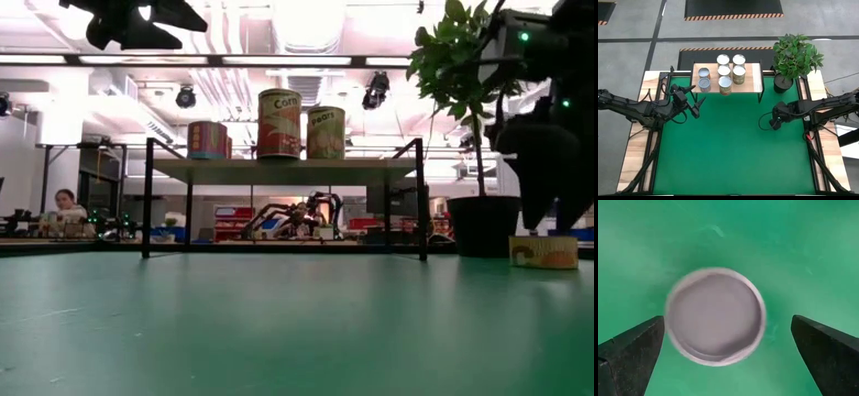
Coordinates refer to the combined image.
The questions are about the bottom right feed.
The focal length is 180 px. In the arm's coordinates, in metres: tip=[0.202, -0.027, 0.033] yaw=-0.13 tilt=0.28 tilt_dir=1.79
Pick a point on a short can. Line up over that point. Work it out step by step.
Short can: at (715, 315)
Going straight down, the gripper lands at: (732, 316)
Error right in the picture ≈ -0.012 m
Error up in the picture ≈ 0.000 m
Picture right, in the arm's axes = (cos(yaw), sin(yaw)) = (cos(-0.13), sin(-0.13)) = (0.992, -0.130)
Picture up, in the arm's axes = (-sin(yaw), cos(yaw)) = (0.130, 0.992)
Move = error right × picture right + error up × picture up = -0.012 × (0.992, -0.130) + 0.000 × (0.130, 0.992) = (-0.012, 0.002) m
Goal = tip + move = (0.202, -0.027) + (-0.012, 0.002) = (0.190, -0.025) m
Length of the move = √((-0.012)² + 0.002²) = 0.012 m
Lined up before moving (within 0.02 m)? 0.012 < 0.02, so yes
